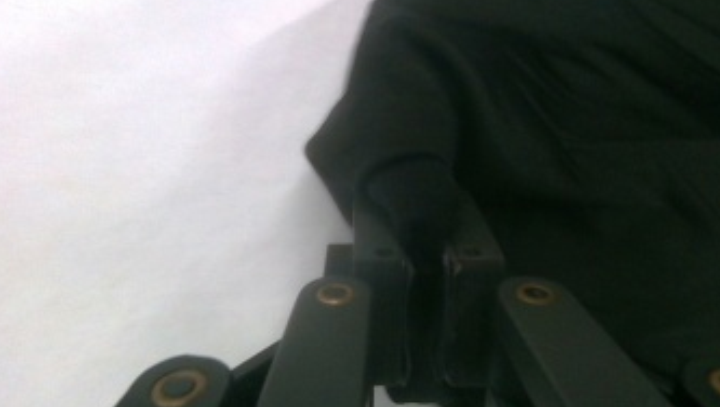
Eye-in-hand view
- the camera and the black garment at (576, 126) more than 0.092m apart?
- yes
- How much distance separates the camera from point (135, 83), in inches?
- approximately 4.8in
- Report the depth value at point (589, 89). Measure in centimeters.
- approximately 12.8cm
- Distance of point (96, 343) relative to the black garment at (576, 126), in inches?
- approximately 5.3in
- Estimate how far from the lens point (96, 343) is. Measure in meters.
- approximately 0.113m
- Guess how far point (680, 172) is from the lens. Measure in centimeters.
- approximately 12.9cm
